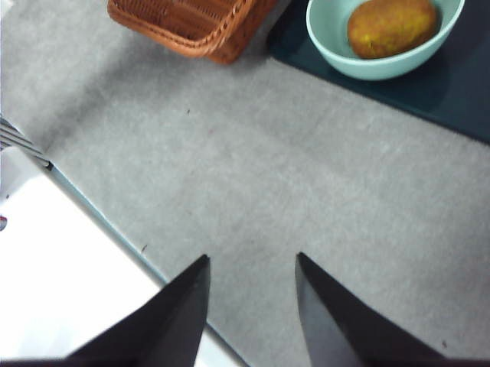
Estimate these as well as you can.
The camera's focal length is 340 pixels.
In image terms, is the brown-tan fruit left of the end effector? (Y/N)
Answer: N
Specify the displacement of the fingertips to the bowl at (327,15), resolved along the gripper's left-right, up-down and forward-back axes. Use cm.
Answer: 6.9 cm right; 10.0 cm up; 24.5 cm forward
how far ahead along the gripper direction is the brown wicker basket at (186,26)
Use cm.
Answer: 36.2 cm
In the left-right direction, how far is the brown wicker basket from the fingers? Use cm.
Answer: 7.9 cm left
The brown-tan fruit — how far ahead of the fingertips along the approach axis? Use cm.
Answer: 20.6 cm
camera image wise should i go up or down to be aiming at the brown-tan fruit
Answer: Up
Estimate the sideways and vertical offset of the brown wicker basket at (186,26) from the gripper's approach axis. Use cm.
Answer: 7.9 cm left; 9.7 cm up
